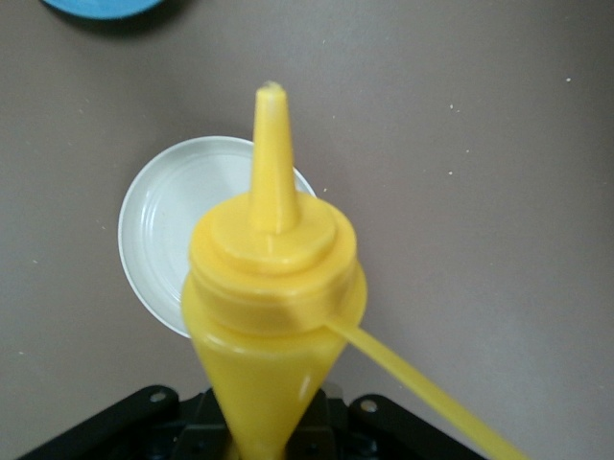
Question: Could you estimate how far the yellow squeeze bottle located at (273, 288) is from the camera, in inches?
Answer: 3.8 in

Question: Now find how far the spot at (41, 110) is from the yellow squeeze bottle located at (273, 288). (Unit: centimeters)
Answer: 39.1 cm

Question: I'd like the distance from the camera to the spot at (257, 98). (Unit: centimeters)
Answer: 33.4 cm

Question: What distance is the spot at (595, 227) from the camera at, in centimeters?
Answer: 33.6 cm

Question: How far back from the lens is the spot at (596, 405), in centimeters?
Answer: 36.6 cm

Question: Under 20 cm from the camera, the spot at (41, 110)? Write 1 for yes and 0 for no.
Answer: 0

